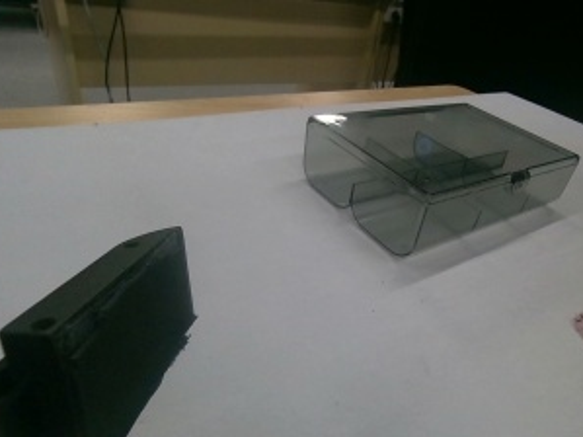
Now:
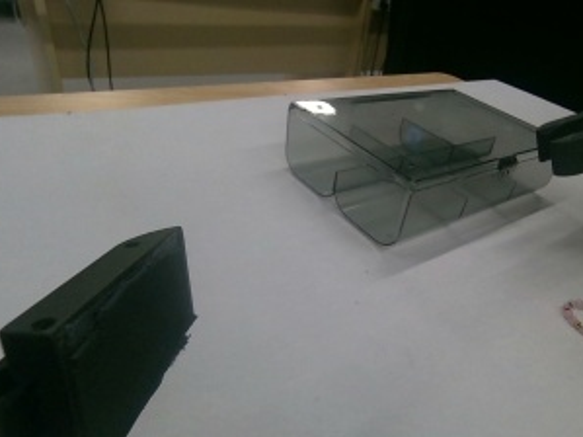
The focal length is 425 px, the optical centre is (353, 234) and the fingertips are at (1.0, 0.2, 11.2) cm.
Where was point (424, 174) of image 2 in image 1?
[439, 187]
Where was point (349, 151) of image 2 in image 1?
[365, 163]
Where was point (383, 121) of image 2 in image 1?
[397, 134]
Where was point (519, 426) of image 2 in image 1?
[531, 433]
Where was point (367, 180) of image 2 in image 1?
[383, 192]
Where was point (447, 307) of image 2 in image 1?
[461, 317]
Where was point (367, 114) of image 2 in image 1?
[383, 127]
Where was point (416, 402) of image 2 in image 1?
[430, 409]
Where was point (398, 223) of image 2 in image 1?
[414, 234]
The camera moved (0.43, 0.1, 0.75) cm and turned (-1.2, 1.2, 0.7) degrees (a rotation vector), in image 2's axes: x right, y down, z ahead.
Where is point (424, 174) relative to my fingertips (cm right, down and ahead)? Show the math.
In image 1: (439, 187)
Lens distortion: small
Corrected for the turn = (439, 187) rotated by (1.2, -1.2, -0.7) degrees = (429, 177)
Disparity in x = 429 - 424 = 5 px, too small to triangulate
Depth by eye ≈ 23.6 cm
Right of the camera = (x - centre x) * depth / focal length = (424 - 353) * 23.6 / 425 = 3.9 cm
Down from the camera = (y - centre y) * depth / focal length = (174 - 234) * 23.6 / 425 = -3.3 cm
From the fingertips = (right, down, depth) - fingertips = (3.9, -3.3, 23.6) - (1.0, 0.2, 11.2) = (2.9, -3.5, 12.4) cm
Would the fingertips close on that exact spot? no
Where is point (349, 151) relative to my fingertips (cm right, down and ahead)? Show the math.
In image 1: (365, 163)
Lens distortion: small
Corrected for the turn = (365, 163) rotated by (1.2, -1.2, -0.7) degrees = (355, 154)
Disparity in x = 355 - 349 = 6 px, too small to triangulate
Depth by eye ≈ 25.4 cm
Right of the camera = (x - centre x) * depth / focal length = (349 - 353) * 25.4 / 425 = -0.2 cm
Down from the camera = (y - centre y) * depth / focal length = (151 - 234) * 25.4 / 425 = -5.0 cm
From the fingertips = (right, down, depth) - fingertips = (-0.2, -5.0, 25.4) - (1.0, 0.2, 11.2) = (-1.2, -5.2, 14.2) cm
Would the fingertips close on that exact spot? no
